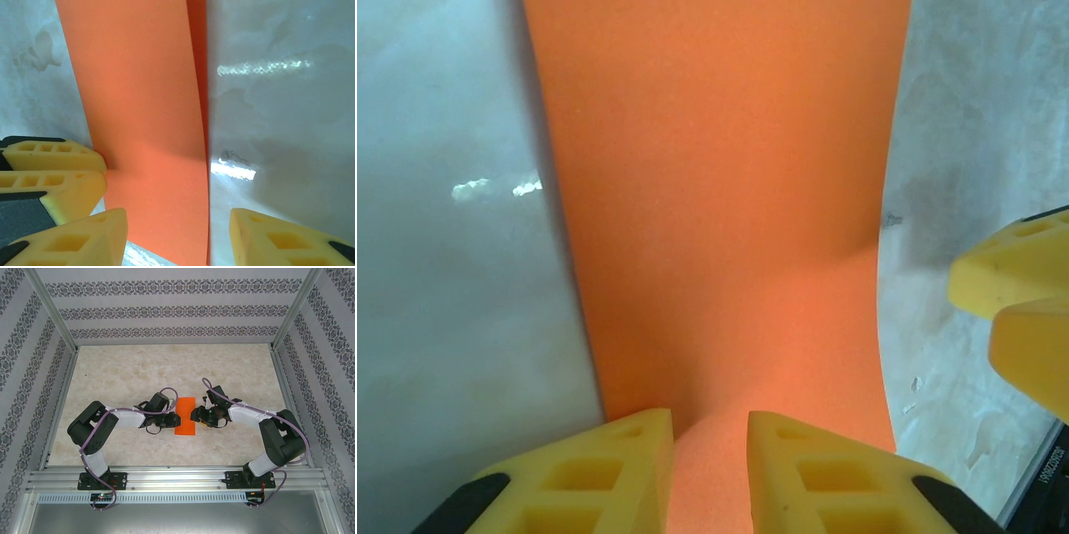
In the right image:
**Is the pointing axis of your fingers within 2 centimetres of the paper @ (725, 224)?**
no

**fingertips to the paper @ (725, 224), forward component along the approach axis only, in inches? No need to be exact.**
1 inch

